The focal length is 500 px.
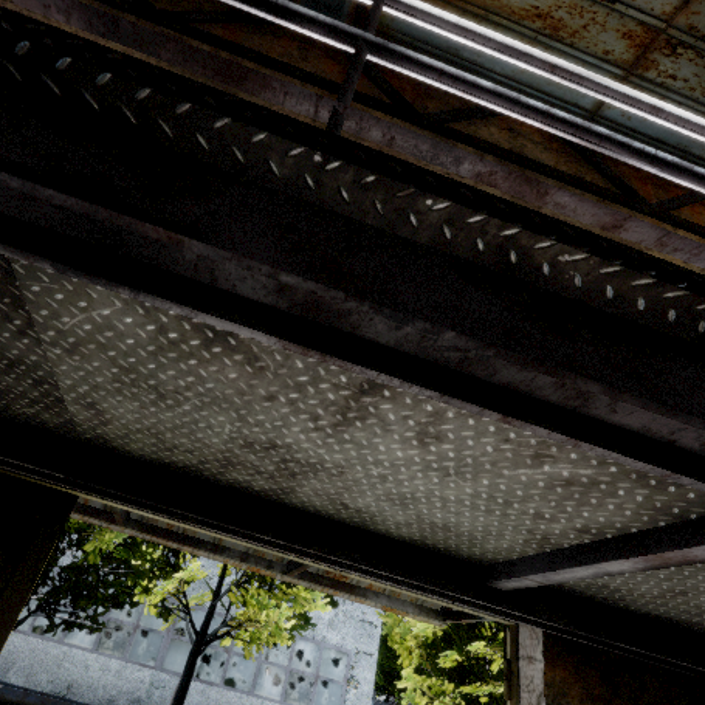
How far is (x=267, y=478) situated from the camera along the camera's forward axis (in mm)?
2310

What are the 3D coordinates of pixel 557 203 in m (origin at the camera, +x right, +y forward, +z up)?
(0.41, 1.00, 0.30)

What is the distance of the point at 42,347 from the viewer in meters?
1.61

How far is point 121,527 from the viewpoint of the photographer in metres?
4.21

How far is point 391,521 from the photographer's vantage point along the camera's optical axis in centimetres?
248

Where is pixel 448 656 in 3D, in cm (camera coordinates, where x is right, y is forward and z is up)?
(227, 1305, -731)

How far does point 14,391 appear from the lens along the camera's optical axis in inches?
79.6

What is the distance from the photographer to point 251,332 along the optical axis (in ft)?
3.14

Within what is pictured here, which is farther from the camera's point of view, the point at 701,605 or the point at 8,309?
the point at 701,605

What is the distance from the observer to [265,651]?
45.5 m

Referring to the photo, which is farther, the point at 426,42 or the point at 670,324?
the point at 426,42

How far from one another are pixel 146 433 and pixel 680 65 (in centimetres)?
677

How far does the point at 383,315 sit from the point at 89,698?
25424 millimetres

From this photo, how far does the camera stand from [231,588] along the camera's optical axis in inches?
670

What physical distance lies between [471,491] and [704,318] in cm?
116

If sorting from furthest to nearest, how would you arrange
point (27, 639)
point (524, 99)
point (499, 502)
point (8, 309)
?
point (27, 639)
point (499, 502)
point (8, 309)
point (524, 99)

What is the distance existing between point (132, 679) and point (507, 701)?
22.6 meters

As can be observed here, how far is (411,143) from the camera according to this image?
3.07 feet

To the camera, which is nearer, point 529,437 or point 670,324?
point 670,324

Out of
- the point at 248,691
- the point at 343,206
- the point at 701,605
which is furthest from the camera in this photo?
the point at 248,691

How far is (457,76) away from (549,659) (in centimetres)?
322

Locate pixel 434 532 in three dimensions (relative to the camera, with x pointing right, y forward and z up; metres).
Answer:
(0.38, 2.48, -0.84)

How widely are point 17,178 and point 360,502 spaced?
6.40 ft
